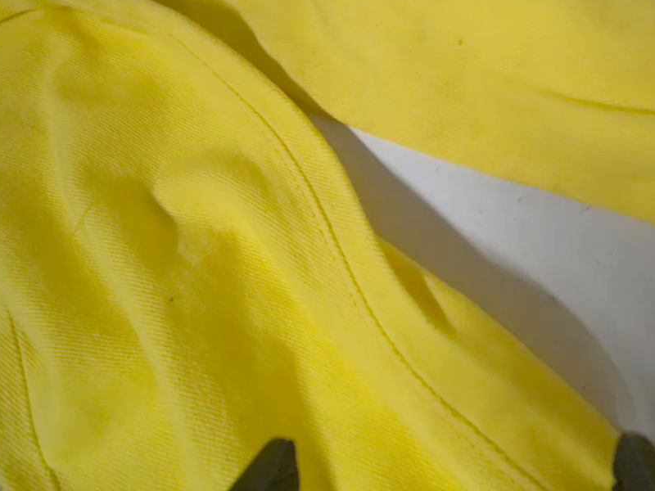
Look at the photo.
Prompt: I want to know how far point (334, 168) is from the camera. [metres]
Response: 0.207 m

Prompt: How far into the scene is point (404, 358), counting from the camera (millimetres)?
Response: 191 mm

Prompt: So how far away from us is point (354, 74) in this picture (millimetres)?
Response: 215 mm

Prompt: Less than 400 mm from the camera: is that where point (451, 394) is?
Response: yep

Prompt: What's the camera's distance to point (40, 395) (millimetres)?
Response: 245 mm

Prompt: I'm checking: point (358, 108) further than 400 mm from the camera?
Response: nope

